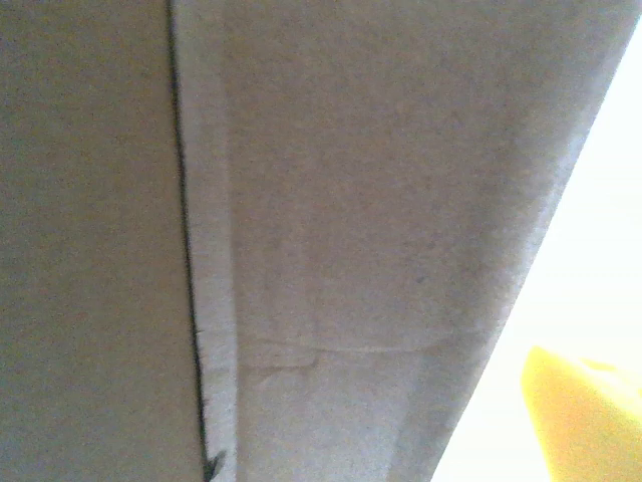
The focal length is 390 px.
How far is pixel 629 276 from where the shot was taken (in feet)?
0.589

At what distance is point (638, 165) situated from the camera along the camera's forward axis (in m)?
0.162

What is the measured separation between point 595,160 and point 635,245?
0.143 ft

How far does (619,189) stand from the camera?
16.8 centimetres

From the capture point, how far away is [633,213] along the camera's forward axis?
169 millimetres

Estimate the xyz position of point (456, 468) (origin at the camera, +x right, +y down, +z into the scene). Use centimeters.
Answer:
(9.8, 16.4, 27.8)

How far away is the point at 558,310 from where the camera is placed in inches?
7.89

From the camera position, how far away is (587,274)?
18.7 cm

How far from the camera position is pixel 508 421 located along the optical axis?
241mm

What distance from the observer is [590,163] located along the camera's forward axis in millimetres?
169

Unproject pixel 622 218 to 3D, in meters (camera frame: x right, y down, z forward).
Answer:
(0.134, -0.009, 0.172)

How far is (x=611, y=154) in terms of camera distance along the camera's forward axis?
0.164 meters

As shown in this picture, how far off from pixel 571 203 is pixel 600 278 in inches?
1.60

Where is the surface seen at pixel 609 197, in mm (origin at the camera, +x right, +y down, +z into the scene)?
(127, -18, 171)
